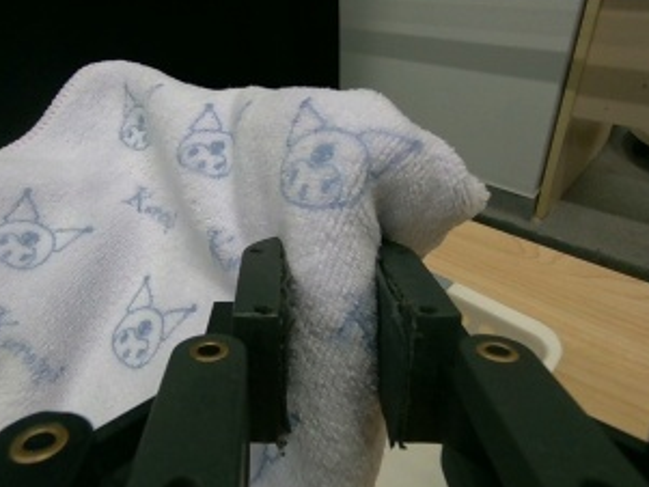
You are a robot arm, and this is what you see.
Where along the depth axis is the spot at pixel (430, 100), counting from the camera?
1402 mm, roughly.
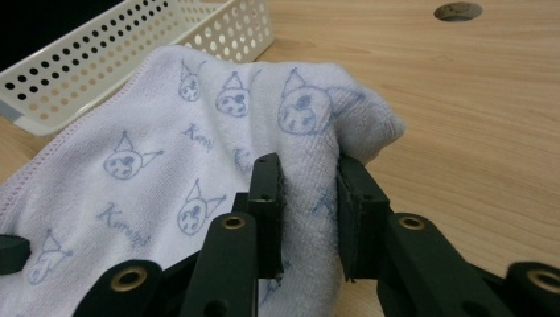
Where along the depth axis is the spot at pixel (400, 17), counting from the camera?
356 mm, roughly.
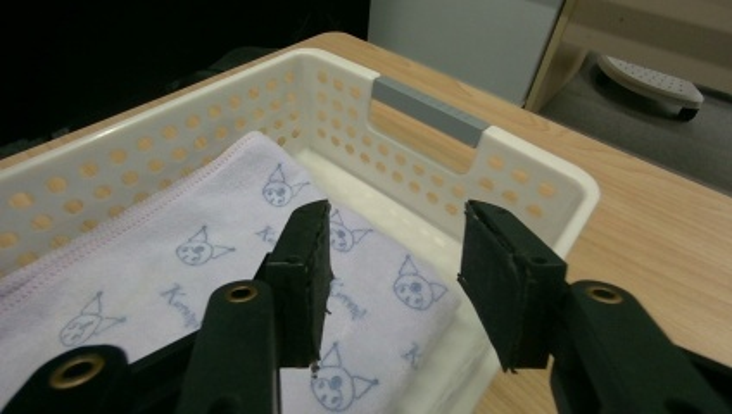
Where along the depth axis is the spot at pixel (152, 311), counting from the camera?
186 mm, roughly.
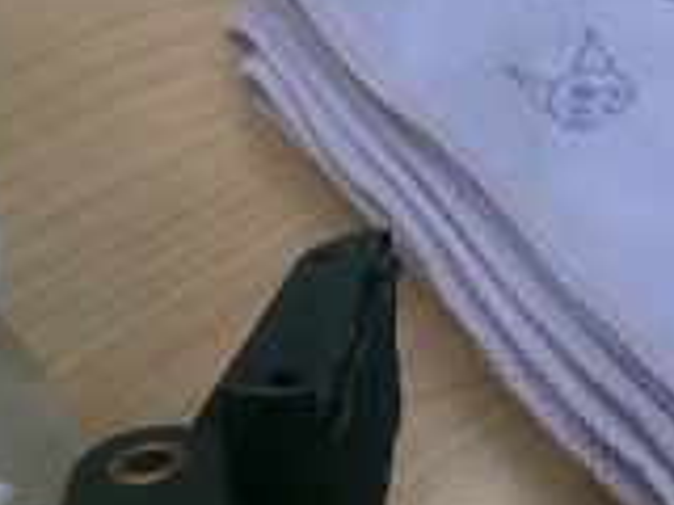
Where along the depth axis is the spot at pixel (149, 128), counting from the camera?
229 mm, roughly.
